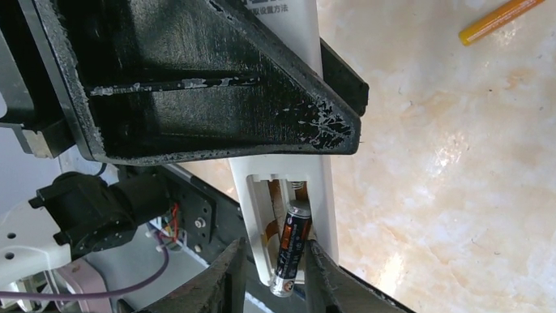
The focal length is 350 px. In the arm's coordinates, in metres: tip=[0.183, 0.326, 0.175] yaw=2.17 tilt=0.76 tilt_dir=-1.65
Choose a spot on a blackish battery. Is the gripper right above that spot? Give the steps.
Blackish battery: at (291, 251)
Going straight down, the gripper lands at: (275, 244)
Error right in the picture ≈ 0.007 m
Error up in the picture ≈ -0.001 m
Picture right, in the arm's axes = (cos(yaw), sin(yaw)) = (cos(2.17), sin(2.17)) = (-0.564, 0.826)
Picture up, in the arm's axes = (-sin(yaw), cos(yaw)) = (-0.826, -0.564)
Move = error right · picture right + error up · picture up = 0.007 · (-0.564, 0.826) + (-0.001) · (-0.826, -0.564) = (-0.003, 0.006) m
Target = tip + move = (0.183, 0.326) + (-0.003, 0.006) = (0.180, 0.332) m
Length of the move = √((-0.003)² + 0.006²) = 0.007 m
Lined up (within 0.02 m)? 0.007 < 0.02, so yes
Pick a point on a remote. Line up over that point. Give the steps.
Remote: at (325, 206)
Going straight down, the gripper lands at: (275, 244)
Error right in the picture ≈ 0.021 m
Error up in the picture ≈ 0.022 m
Picture right, in the arm's axes = (cos(yaw), sin(yaw)) = (cos(2.17), sin(2.17)) = (-0.564, 0.826)
Picture up, in the arm's axes = (-sin(yaw), cos(yaw)) = (-0.826, -0.564)
Move = error right · picture right + error up · picture up = 0.021 · (-0.564, 0.826) + 0.022 · (-0.826, -0.564) = (-0.030, 0.005) m
Target = tip + move = (0.183, 0.326) + (-0.030, 0.005) = (0.153, 0.331) m
Length of the move = √((-0.030)² + 0.005²) = 0.030 m
Lined up to begin with (within 0.02 m)? 0.030 ≥ 0.02, so no
